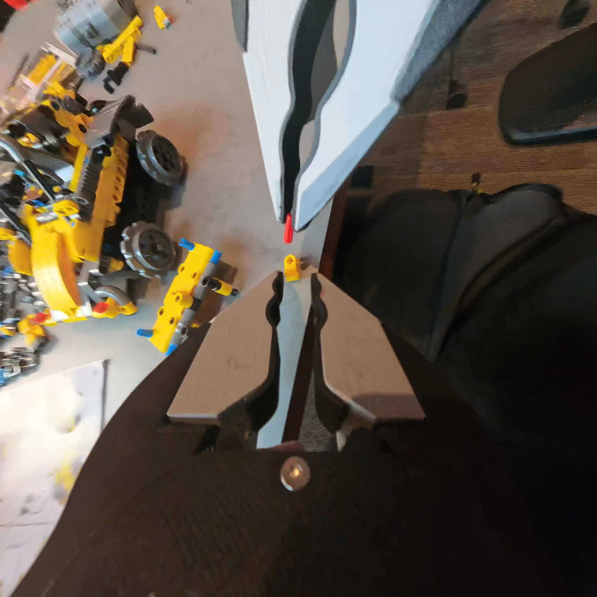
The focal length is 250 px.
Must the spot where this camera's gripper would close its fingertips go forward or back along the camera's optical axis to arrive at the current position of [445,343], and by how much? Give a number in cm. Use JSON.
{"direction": "forward", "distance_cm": 3.8}

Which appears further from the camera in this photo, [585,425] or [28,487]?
[28,487]

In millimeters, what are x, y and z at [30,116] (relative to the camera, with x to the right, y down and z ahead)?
(-159, -108, 148)

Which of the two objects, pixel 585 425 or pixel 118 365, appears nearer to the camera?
pixel 585 425

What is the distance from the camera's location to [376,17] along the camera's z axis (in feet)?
0.24

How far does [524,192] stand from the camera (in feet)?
0.64

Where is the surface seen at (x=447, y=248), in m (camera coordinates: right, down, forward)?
(0.126, -0.042, 0.212)

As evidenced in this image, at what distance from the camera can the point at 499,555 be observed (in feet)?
0.13

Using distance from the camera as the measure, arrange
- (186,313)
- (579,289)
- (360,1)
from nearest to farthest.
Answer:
(360,1) < (579,289) < (186,313)

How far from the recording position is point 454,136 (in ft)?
2.76

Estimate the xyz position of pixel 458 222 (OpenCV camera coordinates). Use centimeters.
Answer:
(13.7, -6.5, 21.4)

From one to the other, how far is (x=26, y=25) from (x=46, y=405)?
712 mm

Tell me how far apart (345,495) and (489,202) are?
27.0 centimetres

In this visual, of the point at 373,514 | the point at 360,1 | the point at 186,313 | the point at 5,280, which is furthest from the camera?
the point at 5,280

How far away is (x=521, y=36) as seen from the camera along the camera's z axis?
84.2cm

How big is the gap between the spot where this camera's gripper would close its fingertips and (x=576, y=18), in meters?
1.37

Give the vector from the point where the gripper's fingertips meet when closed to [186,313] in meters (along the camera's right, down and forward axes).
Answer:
(-0.069, 0.024, 0.001)

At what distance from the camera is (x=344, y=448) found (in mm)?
57

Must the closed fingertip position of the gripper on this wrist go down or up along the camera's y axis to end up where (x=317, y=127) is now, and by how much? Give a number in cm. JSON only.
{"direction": "up", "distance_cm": 4.9}

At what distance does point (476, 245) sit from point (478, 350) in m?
0.10

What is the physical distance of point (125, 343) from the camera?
0.636 feet

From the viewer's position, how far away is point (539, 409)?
3.93 inches

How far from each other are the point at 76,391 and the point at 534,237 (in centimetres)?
37.1

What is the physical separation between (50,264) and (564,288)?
0.29 metres

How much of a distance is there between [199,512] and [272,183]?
117mm

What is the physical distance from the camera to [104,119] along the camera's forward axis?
165 mm

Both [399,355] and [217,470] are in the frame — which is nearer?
[217,470]
